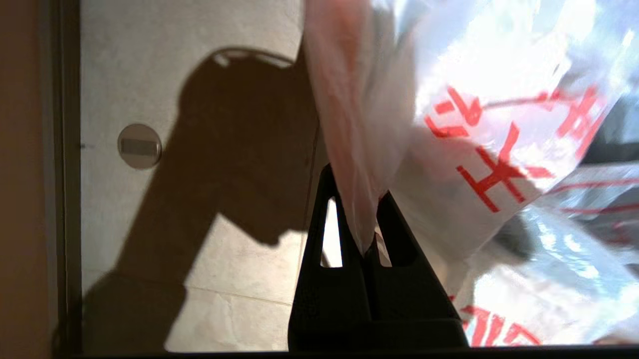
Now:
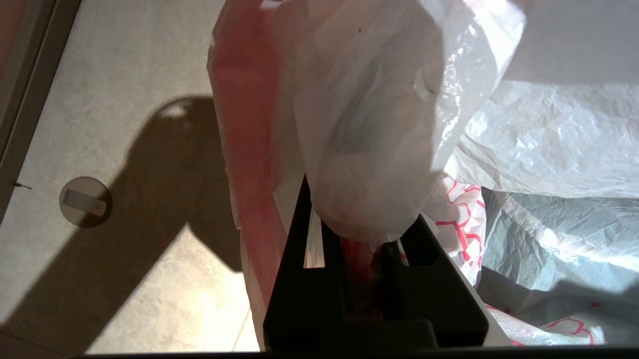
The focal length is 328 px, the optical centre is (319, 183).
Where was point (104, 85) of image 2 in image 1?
[123, 33]
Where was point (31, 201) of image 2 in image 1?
[97, 158]
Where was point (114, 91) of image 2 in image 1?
[133, 36]
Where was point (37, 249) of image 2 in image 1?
[114, 198]
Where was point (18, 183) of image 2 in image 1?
[82, 145]
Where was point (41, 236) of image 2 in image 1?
[114, 186]
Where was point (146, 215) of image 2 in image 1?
[193, 144]
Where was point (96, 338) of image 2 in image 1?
[183, 262]
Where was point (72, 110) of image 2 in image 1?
[104, 66]
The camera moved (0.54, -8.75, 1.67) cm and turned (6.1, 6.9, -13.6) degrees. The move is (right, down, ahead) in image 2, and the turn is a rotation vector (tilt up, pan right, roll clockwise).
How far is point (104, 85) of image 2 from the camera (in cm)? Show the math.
In image 1: (123, 33)
Lens distortion: small
With the camera's turn undone = (123, 33) rotated by (-6.1, -6.9, 13.6) degrees = (117, 17)
Disparity in y = 17 - 85 = -68 px
Pixels from centre = 17 - 183 = -166 px
Depth = (focal length * move down - pixels from centre * move ahead) / disparity = (328 * (-8.75) - (-166) * 1.67) / (-68) = (-2870 - (-277.22)) / (-68) = -2592.78 / (-68) = 38.1 cm
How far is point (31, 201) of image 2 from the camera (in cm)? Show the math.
In image 1: (97, 158)
Lens distortion: small
With the camera's turn undone = (97, 158) rotated by (-6.1, -6.9, 13.6) degrees = (47, 131)
Disparity in y = 131 - 201 = -70 px
Pixels from centre = 131 - 183 = -52 px
Depth = (focal length * move down - pixels from centre * move ahead) / disparity = (328 * (-8.75) - (-52) * 1.67) / (-70) = (-2870 - (-86.84)) / (-70) = -2783.16 / (-70) = 39.8 cm
